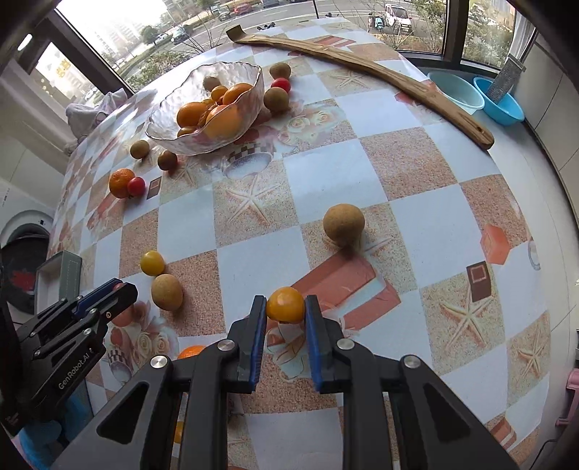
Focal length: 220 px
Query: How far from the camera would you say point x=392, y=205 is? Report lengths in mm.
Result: ~141 millimeters
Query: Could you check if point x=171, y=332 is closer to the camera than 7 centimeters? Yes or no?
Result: no
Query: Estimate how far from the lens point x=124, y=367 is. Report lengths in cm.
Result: ~16.0 centimeters
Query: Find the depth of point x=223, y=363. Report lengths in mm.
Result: ~67 millimeters
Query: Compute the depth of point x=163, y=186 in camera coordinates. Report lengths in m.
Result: ~0.207 meters
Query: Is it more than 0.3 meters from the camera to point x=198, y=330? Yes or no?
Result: no
